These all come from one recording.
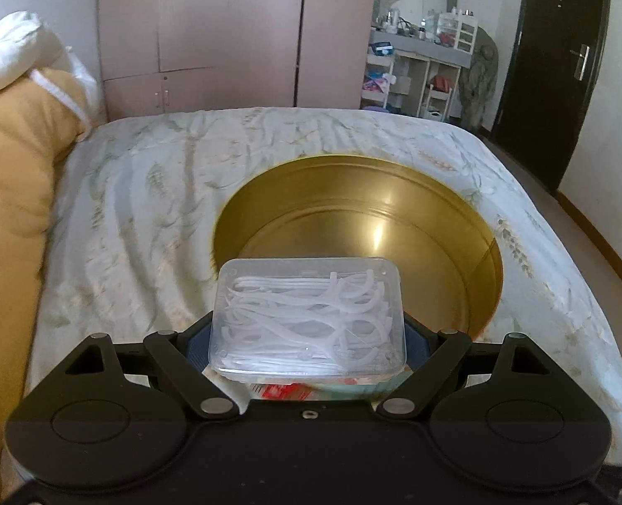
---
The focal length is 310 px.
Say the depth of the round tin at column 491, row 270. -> approximately 10.5 inches
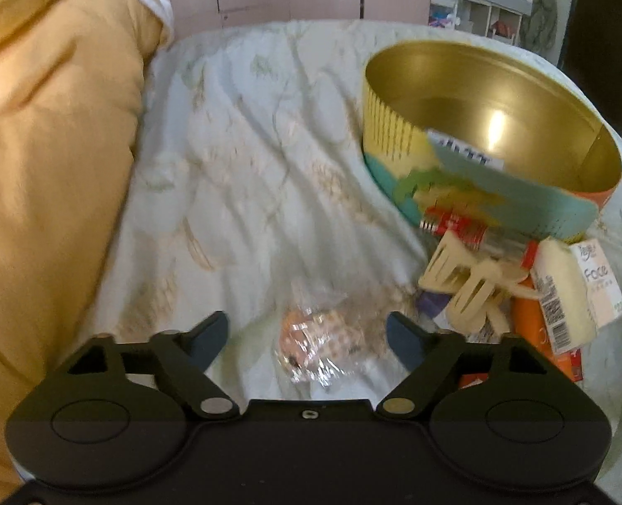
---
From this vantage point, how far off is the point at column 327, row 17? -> approximately 53.8 inches
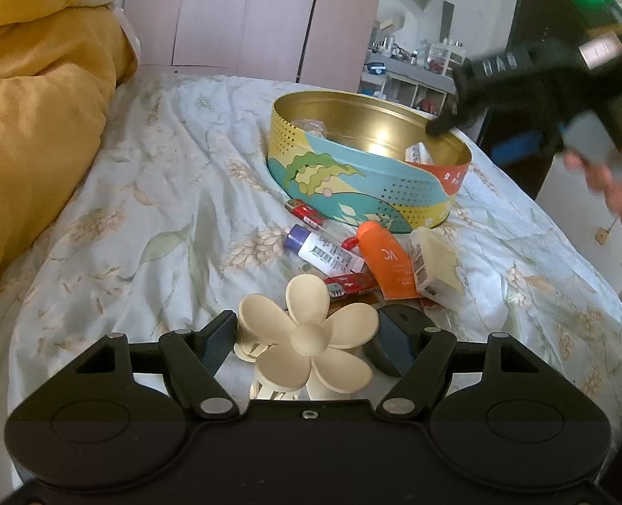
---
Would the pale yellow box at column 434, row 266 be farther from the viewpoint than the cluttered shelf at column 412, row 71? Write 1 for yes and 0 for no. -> 0
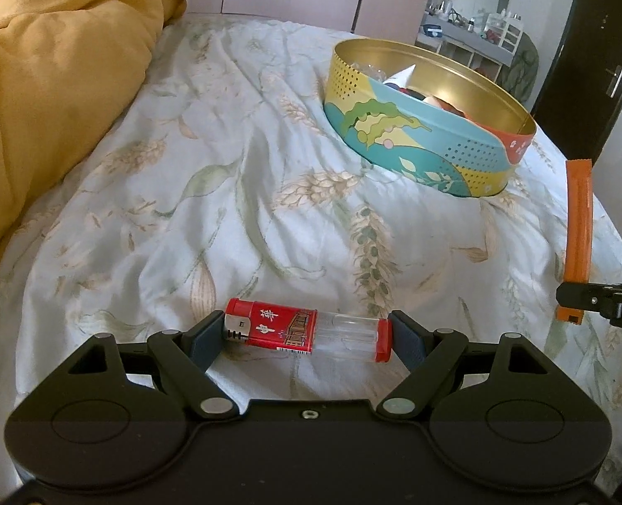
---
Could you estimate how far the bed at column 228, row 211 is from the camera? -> approximately 7.9 inches
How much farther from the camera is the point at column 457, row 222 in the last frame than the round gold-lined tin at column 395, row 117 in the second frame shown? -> 2.6 inches
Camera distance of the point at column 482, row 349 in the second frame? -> approximately 3.2 inches
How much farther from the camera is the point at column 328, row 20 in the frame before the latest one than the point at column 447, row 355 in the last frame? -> 55.6 inches
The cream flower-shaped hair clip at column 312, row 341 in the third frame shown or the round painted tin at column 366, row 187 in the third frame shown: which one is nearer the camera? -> the cream flower-shaped hair clip
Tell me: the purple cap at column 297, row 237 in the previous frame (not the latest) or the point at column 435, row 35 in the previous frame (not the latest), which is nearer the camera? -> the purple cap at column 297, row 237 in the previous frame (not the latest)
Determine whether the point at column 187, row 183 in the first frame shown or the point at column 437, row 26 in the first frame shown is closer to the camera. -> the point at column 187, row 183 in the first frame shown
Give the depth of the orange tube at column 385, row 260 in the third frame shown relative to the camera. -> approximately 10.3 inches
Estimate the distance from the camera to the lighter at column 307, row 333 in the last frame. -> approximately 5.4 inches
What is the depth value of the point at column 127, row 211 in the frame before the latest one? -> approximately 10.0 inches
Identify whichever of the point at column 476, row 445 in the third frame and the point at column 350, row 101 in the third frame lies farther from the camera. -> the point at column 350, row 101 in the third frame
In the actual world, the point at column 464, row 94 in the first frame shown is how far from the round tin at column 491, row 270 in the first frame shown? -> approximately 100.1 inches
